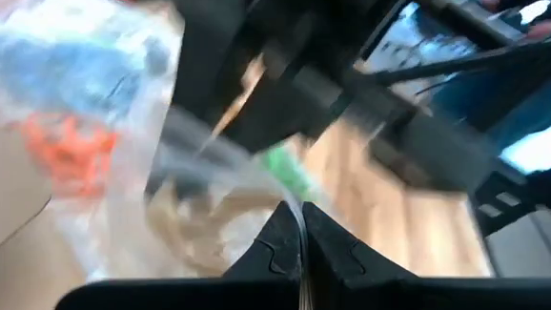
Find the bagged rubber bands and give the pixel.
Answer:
(70, 113)

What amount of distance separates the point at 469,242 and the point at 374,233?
19.2cm

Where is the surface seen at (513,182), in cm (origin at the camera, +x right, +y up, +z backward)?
(52.1, -6.1, -67.5)

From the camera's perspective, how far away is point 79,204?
226 mm

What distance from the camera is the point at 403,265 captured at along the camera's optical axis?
0.348m

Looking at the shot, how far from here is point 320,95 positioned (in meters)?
0.120

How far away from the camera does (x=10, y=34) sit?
24.7 centimetres

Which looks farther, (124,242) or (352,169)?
(352,169)

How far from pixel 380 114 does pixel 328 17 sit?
1.56 inches

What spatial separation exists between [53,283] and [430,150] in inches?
8.74

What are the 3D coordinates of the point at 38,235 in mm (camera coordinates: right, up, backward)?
(-157, -53, -200)

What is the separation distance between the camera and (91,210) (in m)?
0.227

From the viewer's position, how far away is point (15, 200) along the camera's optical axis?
20.7cm

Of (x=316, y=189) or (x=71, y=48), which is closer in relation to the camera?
(x=71, y=48)

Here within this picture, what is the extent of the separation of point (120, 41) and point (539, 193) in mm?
833

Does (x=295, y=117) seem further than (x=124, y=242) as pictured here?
No

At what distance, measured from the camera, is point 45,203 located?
0.704ft

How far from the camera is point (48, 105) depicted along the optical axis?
25.1 cm
